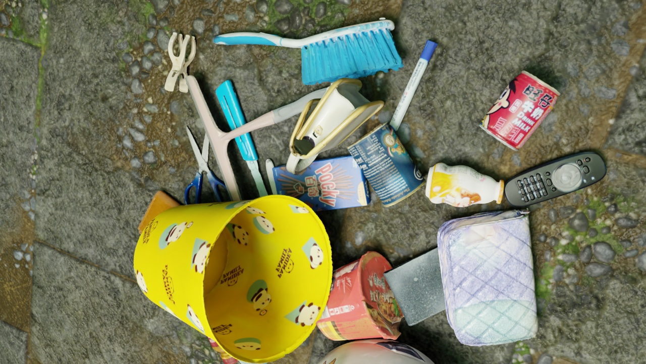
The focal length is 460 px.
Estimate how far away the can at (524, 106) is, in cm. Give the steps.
Edges: (542, 80), (497, 140)
Physical size across the line of sight ≈ 10.3 cm
Size in the image = √((542 − 497)² + (140 − 80)²) = 75 px
Distance from the camera = focal length × physical size / size in the image = 460 × 10.3 / 75 = 63.2 cm
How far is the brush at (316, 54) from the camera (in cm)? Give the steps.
Edges: (213, 41), (393, 24)
Physical size across the line of sight ≈ 28.6 cm
Size in the image = √((393 − 213)² + (41 − 24)²) = 181 px
Distance from the camera = focal length × physical size / size in the image = 460 × 28.6 / 181 = 72.7 cm
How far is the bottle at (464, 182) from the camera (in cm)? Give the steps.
Edges: (426, 182), (503, 192)
Physical size across the line of sight ≈ 11.6 cm
Size in the image = √((503 − 426)² + (192 − 182)²) = 78 px
Distance from the camera = focal length × physical size / size in the image = 460 × 11.6 / 78 = 68.4 cm
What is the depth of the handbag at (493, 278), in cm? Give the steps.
Edges: (488, 211), (487, 345)
Physical size across the line of sight ≈ 20.1 cm
Size in the image = √((488 − 487)² + (345 − 211)²) = 134 px
Distance from the camera = focal length × physical size / size in the image = 460 × 20.1 / 134 = 69.0 cm
